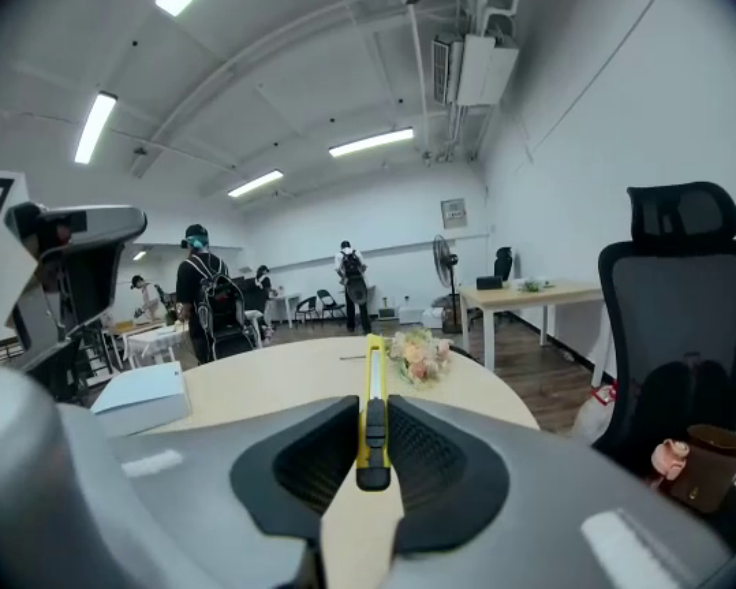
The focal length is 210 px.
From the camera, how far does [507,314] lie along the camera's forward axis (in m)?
3.290

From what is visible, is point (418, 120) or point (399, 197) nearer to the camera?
point (418, 120)

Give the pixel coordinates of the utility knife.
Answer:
(370, 416)

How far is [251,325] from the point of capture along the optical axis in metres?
2.305

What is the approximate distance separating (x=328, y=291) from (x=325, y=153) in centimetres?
304.6

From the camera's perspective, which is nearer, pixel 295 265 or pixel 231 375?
pixel 231 375

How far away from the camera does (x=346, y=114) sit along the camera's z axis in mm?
2543

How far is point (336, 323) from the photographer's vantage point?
4754mm

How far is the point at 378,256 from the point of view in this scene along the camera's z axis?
4593mm

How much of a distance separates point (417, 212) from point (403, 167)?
104.6 cm

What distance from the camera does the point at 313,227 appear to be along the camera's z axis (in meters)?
4.719

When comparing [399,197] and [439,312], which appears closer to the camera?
[439,312]

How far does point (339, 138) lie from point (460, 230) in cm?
297.2

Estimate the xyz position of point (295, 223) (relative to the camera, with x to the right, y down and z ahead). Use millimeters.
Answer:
(-1793, -1753, 4793)

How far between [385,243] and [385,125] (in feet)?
7.686

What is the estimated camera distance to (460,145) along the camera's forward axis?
129.41 inches

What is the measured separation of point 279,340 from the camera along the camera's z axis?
12.821 feet

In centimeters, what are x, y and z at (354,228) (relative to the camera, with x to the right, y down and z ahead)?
(-31.2, -148.5, 452.5)
